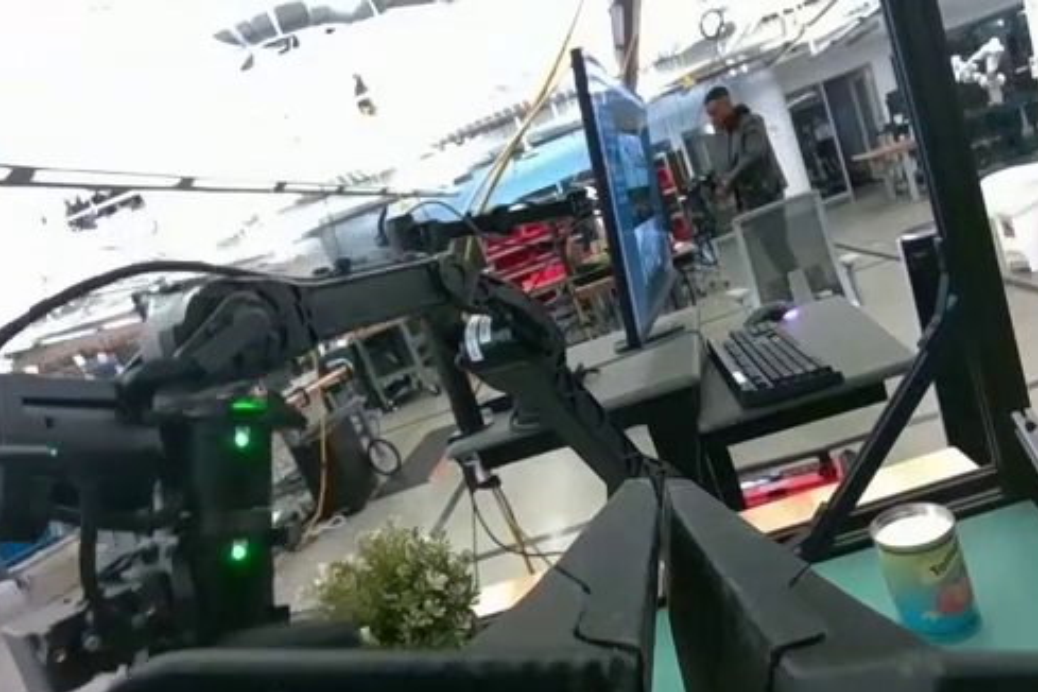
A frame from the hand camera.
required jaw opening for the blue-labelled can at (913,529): 6.4 centimeters
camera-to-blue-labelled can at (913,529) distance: 57.8 centimeters
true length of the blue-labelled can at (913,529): 11.0 centimeters
